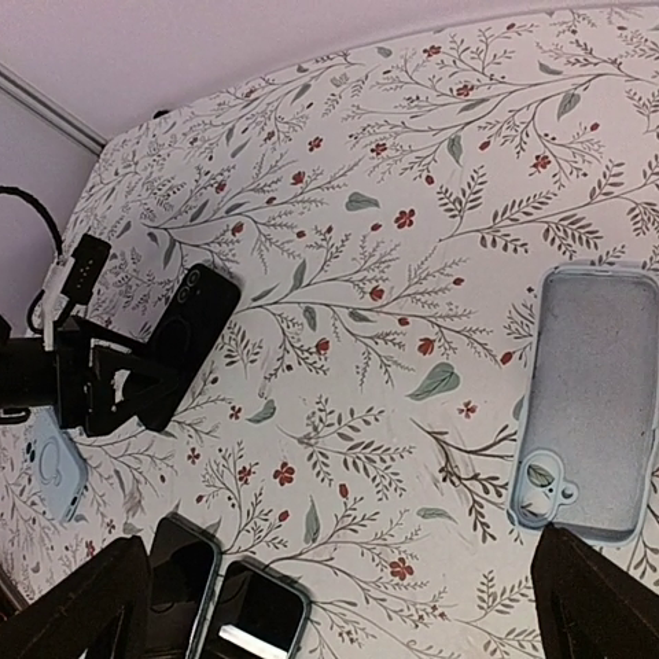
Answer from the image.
Which way should the end effector shift to line up with the black phone seen at <205, 301>, left or right? Answer in JSON.
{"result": "left"}
how far till the fingertips are even with the black phone seen at <205, 301>
Measure in cm. Answer in JSON.
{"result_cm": 30.7}
